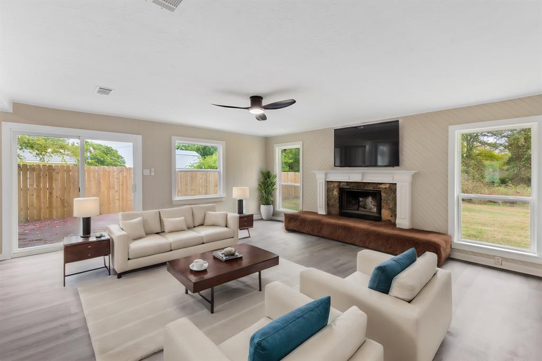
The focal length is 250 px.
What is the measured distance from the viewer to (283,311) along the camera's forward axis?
5.36 feet

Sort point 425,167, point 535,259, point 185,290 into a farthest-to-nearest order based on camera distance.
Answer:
point 425,167 > point 535,259 > point 185,290

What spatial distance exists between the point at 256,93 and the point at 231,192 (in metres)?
3.71

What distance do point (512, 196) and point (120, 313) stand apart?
5.47m

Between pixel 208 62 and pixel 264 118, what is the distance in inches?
56.3

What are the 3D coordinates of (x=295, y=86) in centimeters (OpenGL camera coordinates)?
(32, 125, -329)

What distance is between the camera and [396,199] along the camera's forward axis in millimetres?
4938

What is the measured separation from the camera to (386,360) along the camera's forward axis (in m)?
1.67

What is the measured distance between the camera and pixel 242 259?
10.1 feet

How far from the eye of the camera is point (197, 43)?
2.22 m

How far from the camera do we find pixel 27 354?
6.48 feet

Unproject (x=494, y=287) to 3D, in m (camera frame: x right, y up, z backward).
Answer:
(2.83, -1.35, -3.16)

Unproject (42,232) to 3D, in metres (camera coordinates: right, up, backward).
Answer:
(-4.02, -0.92, -4.38)

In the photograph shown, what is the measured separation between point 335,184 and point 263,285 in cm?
342

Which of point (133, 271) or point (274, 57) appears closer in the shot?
point (274, 57)

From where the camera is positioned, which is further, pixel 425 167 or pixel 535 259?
pixel 425 167

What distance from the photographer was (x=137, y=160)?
522 cm

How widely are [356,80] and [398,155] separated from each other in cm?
246

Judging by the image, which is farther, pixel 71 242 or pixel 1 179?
pixel 1 179

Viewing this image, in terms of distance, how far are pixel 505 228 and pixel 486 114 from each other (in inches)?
71.2

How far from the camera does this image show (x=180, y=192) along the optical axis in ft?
19.6

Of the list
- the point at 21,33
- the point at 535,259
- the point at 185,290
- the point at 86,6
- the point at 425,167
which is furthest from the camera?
the point at 425,167

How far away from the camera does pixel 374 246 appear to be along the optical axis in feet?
14.9
